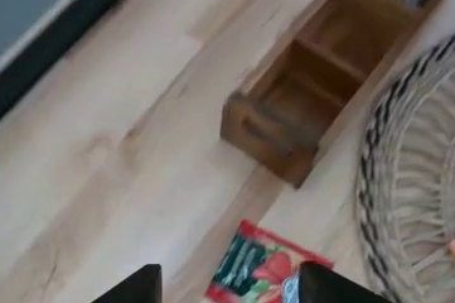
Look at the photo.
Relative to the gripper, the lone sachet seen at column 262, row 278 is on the right.
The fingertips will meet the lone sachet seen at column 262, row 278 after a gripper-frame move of 39 mm to the right, 92 mm down and 169 mm forward.
